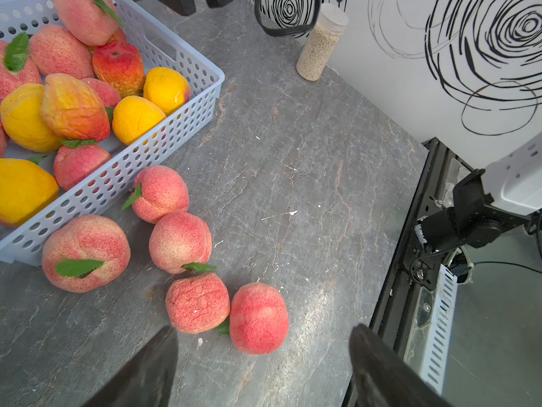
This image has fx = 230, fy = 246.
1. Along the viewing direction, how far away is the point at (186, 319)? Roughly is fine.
Looks like 9 inches.
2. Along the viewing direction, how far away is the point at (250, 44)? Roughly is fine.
Looks like 21 inches.
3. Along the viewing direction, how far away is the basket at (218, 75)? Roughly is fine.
Looks like 14 inches.
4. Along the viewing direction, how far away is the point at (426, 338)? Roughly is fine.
Looks like 15 inches.
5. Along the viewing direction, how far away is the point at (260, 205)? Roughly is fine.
Looks like 15 inches.
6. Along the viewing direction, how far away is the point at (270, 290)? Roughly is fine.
Looks like 10 inches.
